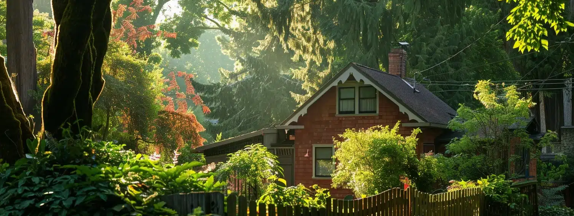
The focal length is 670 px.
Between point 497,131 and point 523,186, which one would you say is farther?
point 497,131

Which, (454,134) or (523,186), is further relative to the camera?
(454,134)

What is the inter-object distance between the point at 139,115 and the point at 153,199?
18.7 m

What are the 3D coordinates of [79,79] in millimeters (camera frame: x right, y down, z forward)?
(-1924, -260, 6183)

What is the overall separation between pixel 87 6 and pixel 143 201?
225cm

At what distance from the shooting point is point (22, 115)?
6.44 m

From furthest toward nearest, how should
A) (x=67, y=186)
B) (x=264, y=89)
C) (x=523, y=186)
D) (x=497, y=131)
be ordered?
(x=264, y=89), (x=497, y=131), (x=523, y=186), (x=67, y=186)

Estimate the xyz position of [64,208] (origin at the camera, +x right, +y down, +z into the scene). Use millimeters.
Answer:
(-1566, 702, 4681)

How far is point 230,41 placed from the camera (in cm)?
6824

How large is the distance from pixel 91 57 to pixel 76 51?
288 mm

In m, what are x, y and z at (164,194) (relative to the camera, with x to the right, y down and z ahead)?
(-0.92, 0.65, 5.00)

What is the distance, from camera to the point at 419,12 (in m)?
34.1

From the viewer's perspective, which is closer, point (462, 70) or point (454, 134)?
point (454, 134)

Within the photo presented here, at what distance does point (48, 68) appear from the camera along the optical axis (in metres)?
21.8

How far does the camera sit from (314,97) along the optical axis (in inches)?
1056

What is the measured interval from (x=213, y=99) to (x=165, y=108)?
2710cm

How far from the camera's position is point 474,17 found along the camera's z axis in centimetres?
3898

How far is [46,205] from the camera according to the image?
187 inches

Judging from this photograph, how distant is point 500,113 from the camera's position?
2126cm

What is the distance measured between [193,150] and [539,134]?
14.3 meters

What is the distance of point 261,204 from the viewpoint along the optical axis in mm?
6086

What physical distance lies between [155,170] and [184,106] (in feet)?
76.8

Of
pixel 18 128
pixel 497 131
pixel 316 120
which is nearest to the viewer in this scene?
pixel 18 128
